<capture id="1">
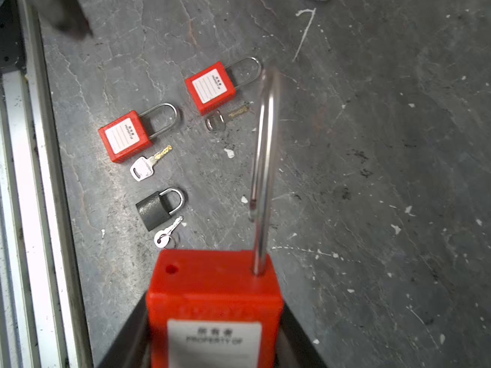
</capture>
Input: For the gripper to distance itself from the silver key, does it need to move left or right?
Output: right
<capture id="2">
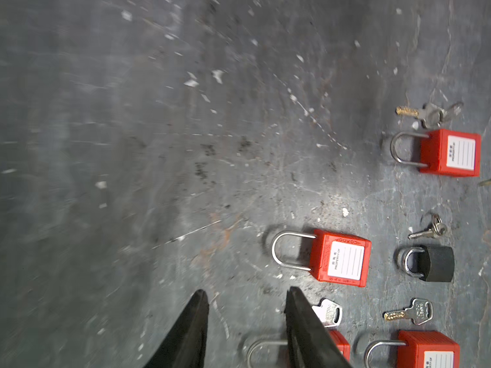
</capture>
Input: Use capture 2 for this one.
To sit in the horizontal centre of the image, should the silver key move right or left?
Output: left
